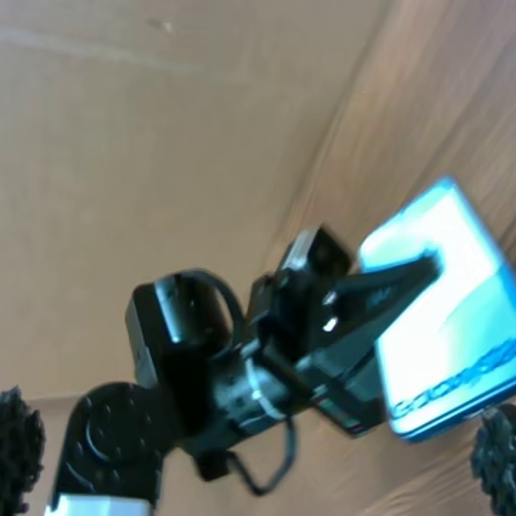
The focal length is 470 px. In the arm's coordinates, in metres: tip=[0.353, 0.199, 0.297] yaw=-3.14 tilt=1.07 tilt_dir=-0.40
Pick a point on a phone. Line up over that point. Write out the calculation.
Phone: pixel (466, 346)
Where the gripper would land: right of the picture
Error right in the picture ≈ -0.051 m
Error up in the picture ≈ -0.014 m
Picture right, in the arm's axes = (cos(yaw), sin(yaw)) = (cos(-3.14), sin(-3.14)) = (-1.000, -0.002)
Picture up, in the arm's axes = (-sin(yaw), cos(yaw)) = (0.002, -1.000)
Move = error right × picture right + error up × picture up = -0.051 × (-1.000, -0.002) + (-0.014) × (0.002, -1.000) = (0.051, 0.014) m
Goal = tip + move = (0.353, 0.199) + (0.051, 0.014) = (0.404, 0.213) m
Distance to move = √(0.051² + 0.014²) = 0.053 m
Already lined up (within 0.02 m)? 0.053 ≥ 0.02, so no
